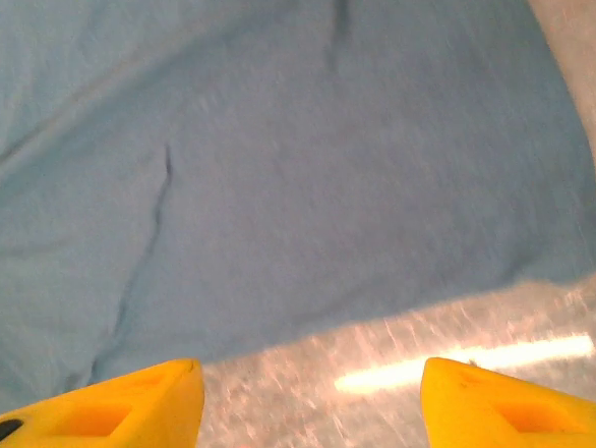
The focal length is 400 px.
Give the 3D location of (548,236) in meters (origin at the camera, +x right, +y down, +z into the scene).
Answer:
(0.107, 0.005, 0.166)

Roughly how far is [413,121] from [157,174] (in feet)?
0.521

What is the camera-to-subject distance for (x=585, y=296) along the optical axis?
16.6cm

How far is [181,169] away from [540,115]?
0.188m

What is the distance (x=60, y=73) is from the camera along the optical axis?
0.868ft

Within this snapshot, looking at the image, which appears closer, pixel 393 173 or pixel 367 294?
pixel 393 173

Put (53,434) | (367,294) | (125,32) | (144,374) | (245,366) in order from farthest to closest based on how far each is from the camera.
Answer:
(245,366) → (125,32) → (367,294) → (144,374) → (53,434)

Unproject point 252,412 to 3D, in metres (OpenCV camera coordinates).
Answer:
(-0.031, 0.129, 0.271)

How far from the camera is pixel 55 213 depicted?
305 millimetres

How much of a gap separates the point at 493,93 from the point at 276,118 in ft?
0.337

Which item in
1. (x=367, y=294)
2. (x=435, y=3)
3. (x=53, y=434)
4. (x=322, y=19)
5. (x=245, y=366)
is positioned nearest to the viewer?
(x=53, y=434)

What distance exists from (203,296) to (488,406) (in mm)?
217

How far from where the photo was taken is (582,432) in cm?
5.8

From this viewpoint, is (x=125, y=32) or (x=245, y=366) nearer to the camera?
(x=125, y=32)

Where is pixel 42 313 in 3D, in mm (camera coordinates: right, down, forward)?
(-223, 78, 350)

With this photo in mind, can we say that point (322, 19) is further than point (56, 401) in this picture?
Yes

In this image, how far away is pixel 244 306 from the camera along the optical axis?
24.9cm

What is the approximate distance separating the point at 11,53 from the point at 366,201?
267mm

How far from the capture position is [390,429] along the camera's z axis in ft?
0.742

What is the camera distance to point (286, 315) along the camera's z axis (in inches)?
9.31

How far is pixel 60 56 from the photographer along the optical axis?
26.0 centimetres

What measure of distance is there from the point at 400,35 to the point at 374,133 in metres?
0.043

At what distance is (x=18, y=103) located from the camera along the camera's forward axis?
29.0cm
